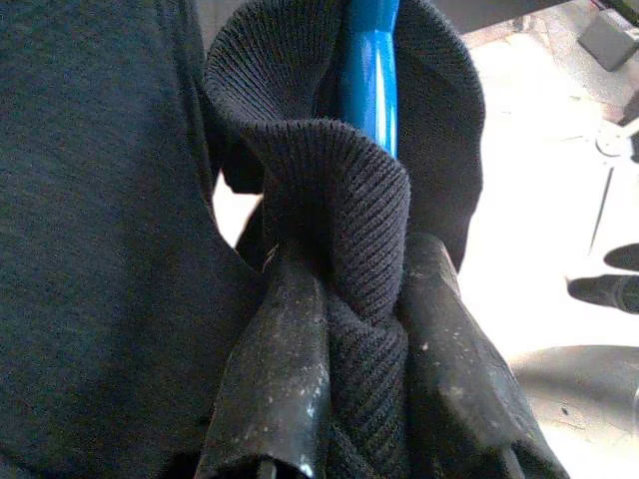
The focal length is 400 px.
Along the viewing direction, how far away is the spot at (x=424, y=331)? around 6.1cm
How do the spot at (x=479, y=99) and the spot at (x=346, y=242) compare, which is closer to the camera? the spot at (x=346, y=242)
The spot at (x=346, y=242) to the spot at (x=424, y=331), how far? around 1.8cm
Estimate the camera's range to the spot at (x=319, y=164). around 6.4cm
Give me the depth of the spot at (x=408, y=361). around 6.0cm
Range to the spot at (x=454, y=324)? around 6.1cm
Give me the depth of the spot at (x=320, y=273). around 7.1cm
